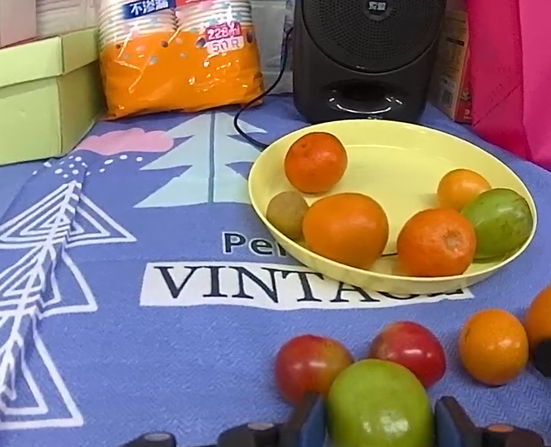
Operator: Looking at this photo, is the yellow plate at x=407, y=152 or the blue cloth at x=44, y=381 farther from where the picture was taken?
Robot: yellow plate
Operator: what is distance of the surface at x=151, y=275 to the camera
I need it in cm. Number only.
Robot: 24
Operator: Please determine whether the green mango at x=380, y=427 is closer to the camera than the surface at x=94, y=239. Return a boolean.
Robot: true
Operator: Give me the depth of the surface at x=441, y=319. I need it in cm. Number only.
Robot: 22
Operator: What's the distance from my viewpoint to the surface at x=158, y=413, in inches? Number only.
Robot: 7
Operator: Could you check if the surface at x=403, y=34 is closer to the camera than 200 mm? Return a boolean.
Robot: false
